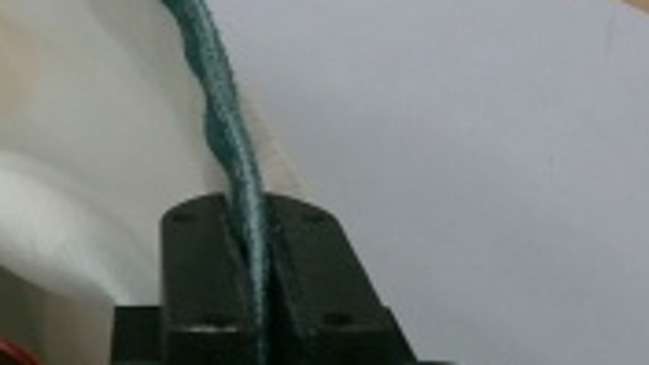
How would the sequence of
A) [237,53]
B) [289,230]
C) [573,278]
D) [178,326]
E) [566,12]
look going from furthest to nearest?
[566,12], [237,53], [573,278], [289,230], [178,326]

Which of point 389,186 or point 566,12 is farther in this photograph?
point 566,12

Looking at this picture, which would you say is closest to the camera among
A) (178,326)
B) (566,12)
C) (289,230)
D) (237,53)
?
(178,326)

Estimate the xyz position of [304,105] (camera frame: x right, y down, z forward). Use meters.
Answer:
(-0.009, -0.031, 0.329)

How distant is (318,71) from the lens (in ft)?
1.12

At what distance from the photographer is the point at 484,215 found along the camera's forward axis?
31.0 centimetres

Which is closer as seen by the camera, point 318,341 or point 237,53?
point 318,341

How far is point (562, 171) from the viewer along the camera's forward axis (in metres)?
0.33

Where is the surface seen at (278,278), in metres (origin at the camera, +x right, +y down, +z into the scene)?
(-0.005, 0.011, 0.089)

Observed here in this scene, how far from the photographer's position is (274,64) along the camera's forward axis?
34.2cm

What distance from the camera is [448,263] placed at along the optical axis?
11.57 inches

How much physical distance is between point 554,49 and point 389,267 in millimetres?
144

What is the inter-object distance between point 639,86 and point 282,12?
0.15 meters

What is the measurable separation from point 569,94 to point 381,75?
0.257 feet

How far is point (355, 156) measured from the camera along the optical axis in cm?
31.7

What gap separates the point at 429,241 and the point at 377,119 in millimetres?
59

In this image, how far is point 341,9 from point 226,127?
0.904 feet

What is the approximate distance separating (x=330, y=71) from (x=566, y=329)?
0.14 m

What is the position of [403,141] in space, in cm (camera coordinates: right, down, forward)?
(2.9, -1.6, 32.6)

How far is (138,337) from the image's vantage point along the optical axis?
83 mm

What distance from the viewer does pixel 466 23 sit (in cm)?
37.8

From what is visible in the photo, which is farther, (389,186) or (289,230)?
(389,186)

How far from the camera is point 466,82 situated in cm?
35.3
